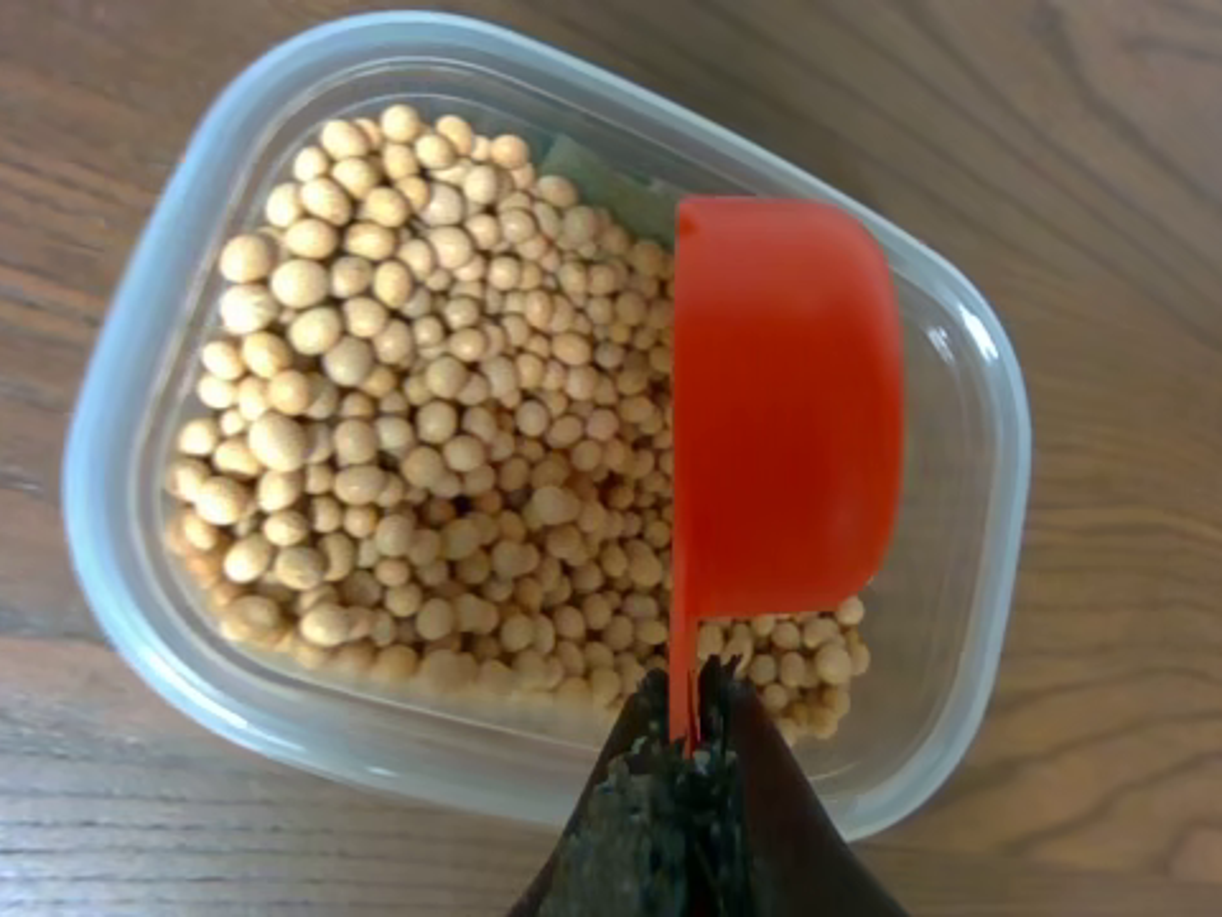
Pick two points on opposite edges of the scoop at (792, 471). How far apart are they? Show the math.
Real size ≈ 2.7 cm
Endpoints: (678, 470), (897, 473)
Size in the image = √((897 - 678)² + (473 - 470)²) = 219 px
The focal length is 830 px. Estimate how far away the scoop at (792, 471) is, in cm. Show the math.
Distance from the camera = focal length · real size / size in the image = 830 · 2.7 / 219 = 10.2 cm
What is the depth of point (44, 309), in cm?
16.3
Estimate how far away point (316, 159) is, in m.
0.124
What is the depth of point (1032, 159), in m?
0.284
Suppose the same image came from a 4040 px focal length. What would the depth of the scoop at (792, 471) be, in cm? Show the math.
Distance from the camera = focal length · real size / size in the image = 4040 · 2.7 / 219 = 49.8 cm
